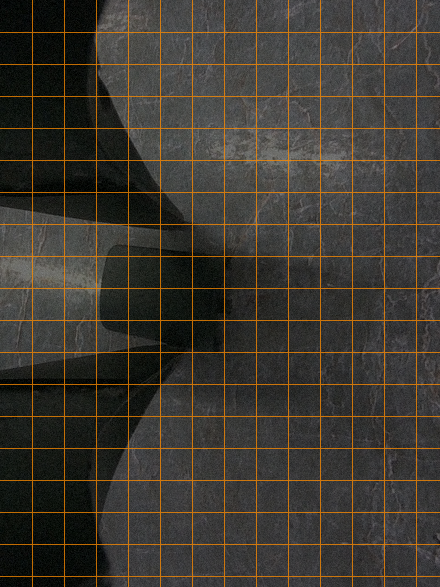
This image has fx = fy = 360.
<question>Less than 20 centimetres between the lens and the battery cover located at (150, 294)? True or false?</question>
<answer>True</answer>
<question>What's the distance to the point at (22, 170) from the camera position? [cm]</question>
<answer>Roughly 7.5 centimetres</answer>
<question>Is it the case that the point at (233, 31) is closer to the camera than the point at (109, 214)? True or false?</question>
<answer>False</answer>
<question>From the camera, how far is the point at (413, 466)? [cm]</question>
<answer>Roughly 11.8 centimetres</answer>
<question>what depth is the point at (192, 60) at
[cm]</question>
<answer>Roughly 15.0 centimetres</answer>
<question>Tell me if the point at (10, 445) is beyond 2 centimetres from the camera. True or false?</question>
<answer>True</answer>
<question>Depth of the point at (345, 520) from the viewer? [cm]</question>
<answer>Roughly 12.6 centimetres</answer>
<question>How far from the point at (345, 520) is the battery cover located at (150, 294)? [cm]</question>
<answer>Roughly 10.9 centimetres</answer>
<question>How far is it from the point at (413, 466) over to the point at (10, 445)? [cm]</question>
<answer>Roughly 11.9 centimetres</answer>
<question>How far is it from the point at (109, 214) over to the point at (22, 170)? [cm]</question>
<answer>Roughly 4.1 centimetres</answer>
